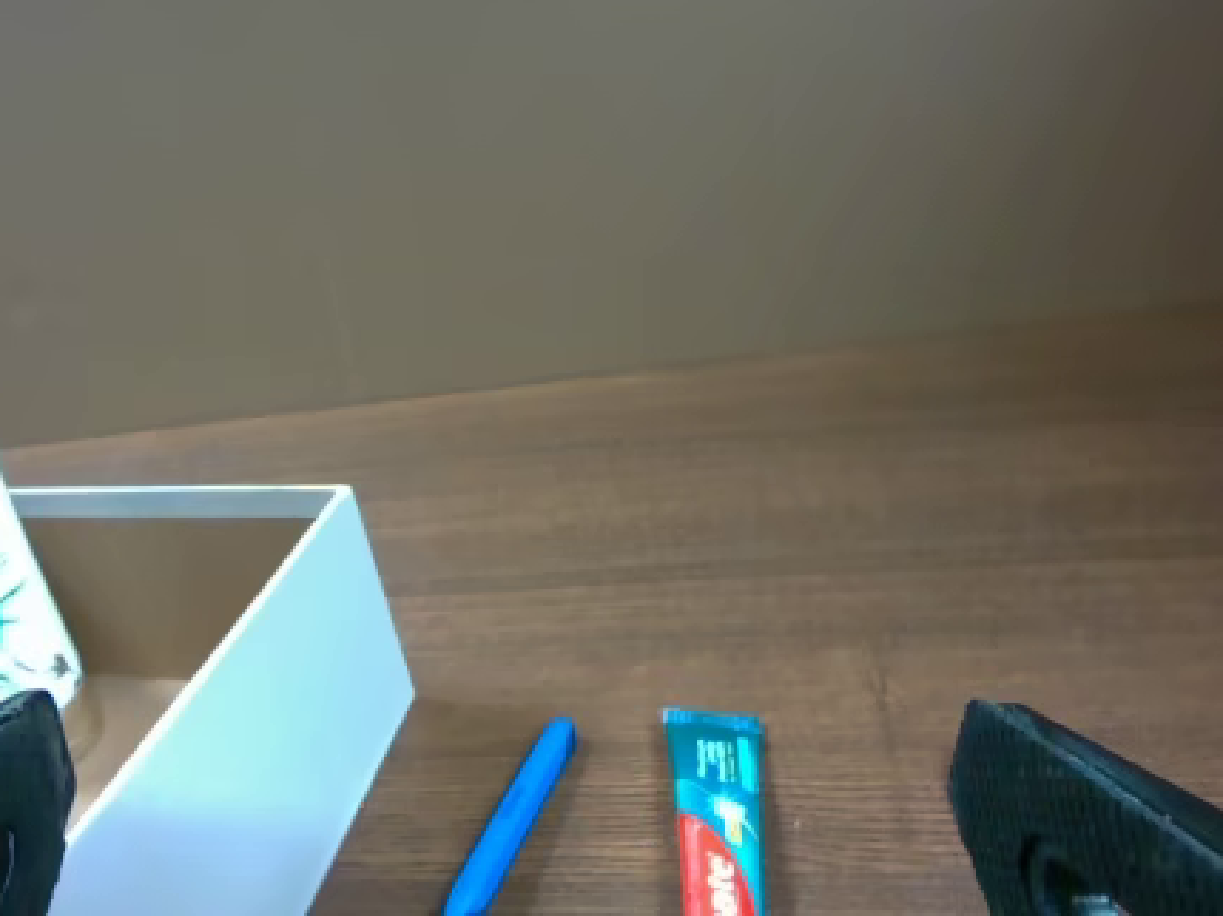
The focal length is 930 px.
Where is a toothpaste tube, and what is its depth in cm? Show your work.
Location: (718, 741)
Endpoints: (677, 812), (759, 811)
Span in pixels = sqrt((759 - 677)**2 + (812 - 811)**2) = 82 px
Actual span ~ 2.6 cm
Distance from the camera = focal length * actual span / span in pixels = 930 * 2.6 / 82 = 29.5 cm
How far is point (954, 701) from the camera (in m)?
0.327
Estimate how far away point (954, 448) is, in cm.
47.3
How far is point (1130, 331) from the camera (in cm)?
55.5
